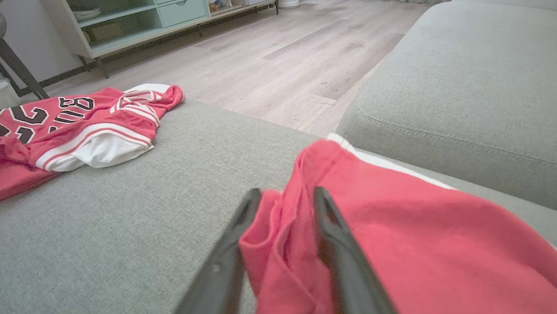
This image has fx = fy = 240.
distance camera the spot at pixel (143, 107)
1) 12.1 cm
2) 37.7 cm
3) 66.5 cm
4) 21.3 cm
2) 37.7 cm
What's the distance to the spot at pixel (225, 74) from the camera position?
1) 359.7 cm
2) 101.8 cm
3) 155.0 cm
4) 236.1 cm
3) 155.0 cm
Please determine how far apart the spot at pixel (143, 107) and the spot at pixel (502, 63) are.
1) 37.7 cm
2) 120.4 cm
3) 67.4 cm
3) 67.4 cm
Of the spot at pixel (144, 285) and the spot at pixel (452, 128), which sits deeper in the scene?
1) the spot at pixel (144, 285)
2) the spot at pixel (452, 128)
2) the spot at pixel (452, 128)
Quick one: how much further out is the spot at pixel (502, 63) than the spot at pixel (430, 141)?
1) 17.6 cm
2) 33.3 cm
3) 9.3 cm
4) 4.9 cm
3) 9.3 cm
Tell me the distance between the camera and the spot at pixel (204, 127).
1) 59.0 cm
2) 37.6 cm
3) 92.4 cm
2) 37.6 cm
